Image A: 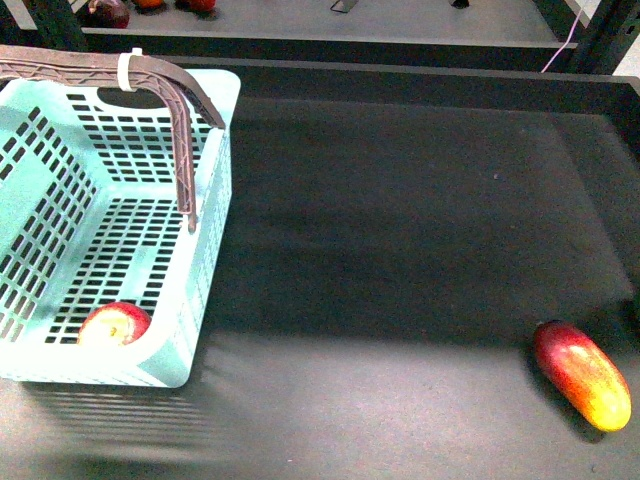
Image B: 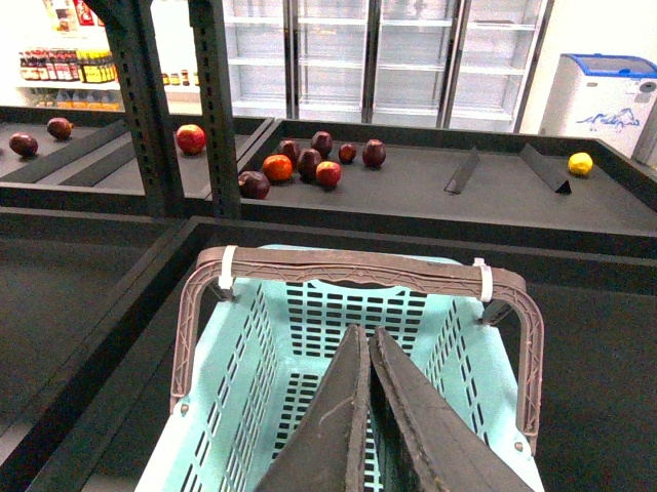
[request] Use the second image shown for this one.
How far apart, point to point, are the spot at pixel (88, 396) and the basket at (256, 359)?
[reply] In the real scene, the spot at pixel (88, 396) and the basket at (256, 359) are separated by 25.1 cm, point to point.
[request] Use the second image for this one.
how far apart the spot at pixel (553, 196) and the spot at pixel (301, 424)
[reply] The spot at pixel (553, 196) and the spot at pixel (301, 424) sit about 130.8 cm from each other.
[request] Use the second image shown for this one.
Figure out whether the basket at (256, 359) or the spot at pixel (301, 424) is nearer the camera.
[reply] Looking at the spot at pixel (301, 424) and the basket at (256, 359), the camera sits closer to the spot at pixel (301, 424).
